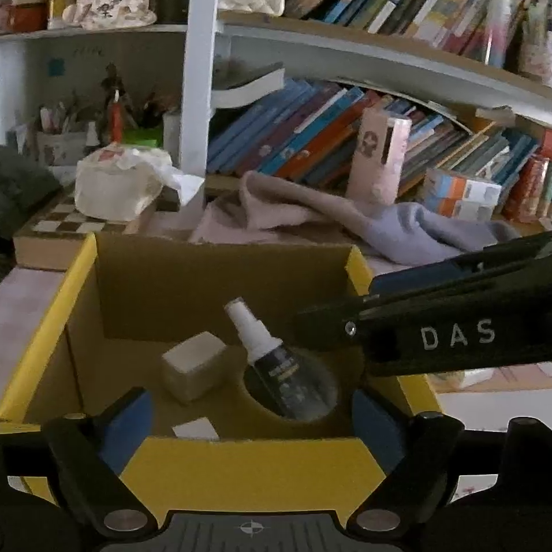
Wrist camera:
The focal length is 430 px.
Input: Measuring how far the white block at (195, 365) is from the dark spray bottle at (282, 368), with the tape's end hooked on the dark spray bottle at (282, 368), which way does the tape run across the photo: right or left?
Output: Left.
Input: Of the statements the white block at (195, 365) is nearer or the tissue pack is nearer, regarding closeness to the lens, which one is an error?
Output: The tissue pack is nearer.
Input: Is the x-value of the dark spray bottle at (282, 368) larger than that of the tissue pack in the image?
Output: Yes.
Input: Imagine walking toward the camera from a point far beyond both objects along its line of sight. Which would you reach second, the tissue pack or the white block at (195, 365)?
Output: The white block.
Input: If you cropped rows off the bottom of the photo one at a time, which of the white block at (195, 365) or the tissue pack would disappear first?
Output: The white block.
